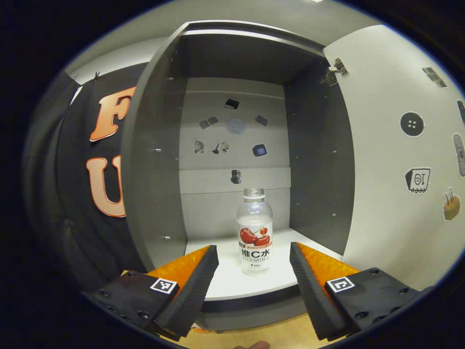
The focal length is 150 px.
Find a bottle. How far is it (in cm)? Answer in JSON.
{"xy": [254, 231], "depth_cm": 23.9}
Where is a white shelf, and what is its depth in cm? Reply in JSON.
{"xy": [234, 286], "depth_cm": 22.0}
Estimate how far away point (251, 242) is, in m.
0.242
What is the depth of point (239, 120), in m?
0.468
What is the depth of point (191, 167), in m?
0.429
